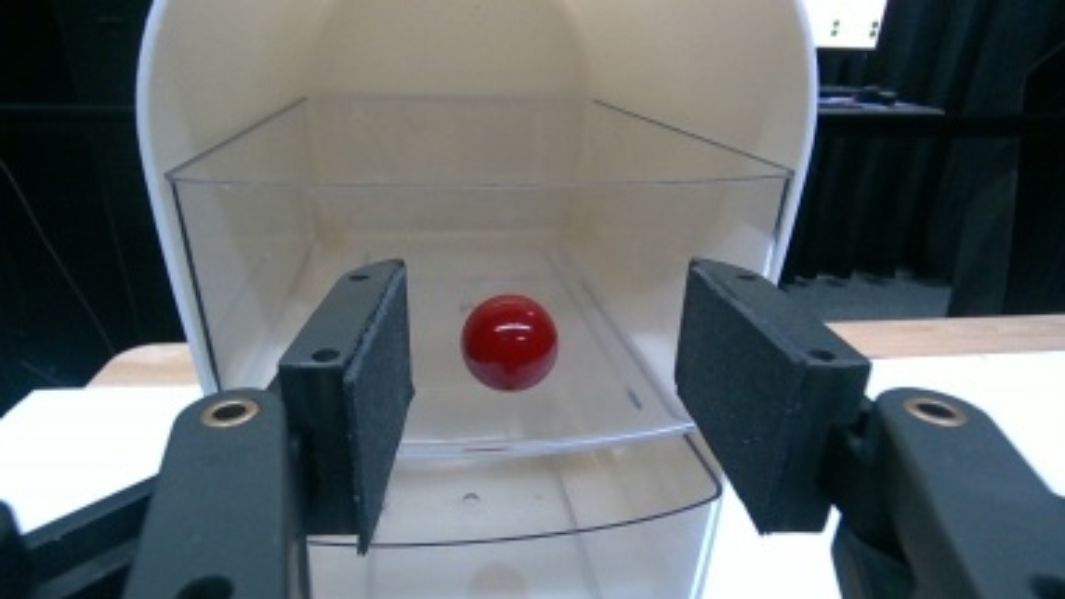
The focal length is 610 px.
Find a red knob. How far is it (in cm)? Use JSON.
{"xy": [508, 341], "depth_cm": 10.4}
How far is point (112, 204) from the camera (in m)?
1.149
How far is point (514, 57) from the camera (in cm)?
25.0
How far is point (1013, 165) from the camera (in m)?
1.231
